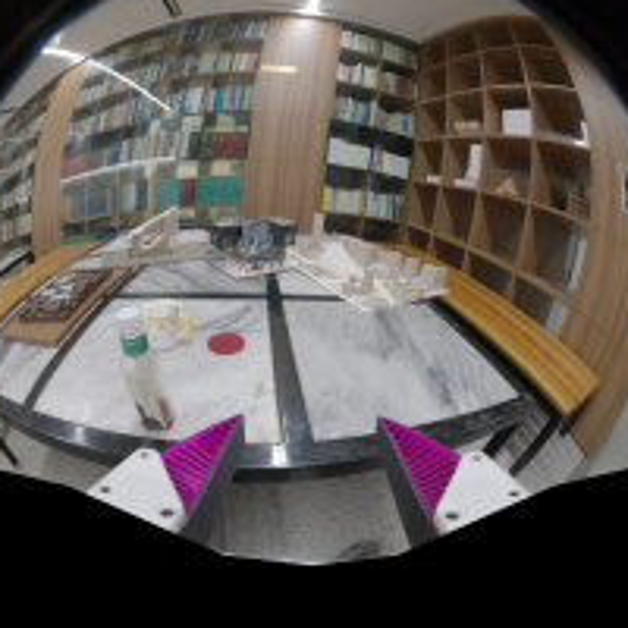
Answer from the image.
Question: For my depth test, please say which of point x=89, y=284 and point x=252, y=463 is the farther object. Reply in plain English.
Answer: Between point x=89, y=284 and point x=252, y=463, the one lying at greater depth is point x=89, y=284.

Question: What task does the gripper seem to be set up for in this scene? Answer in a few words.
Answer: Probably moving items on the table

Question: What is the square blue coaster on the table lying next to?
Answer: The flat piece on the table is actually round and red, and it lies near a mug.

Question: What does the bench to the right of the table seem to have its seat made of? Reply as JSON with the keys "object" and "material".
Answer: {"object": "bench seat", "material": "wood"}

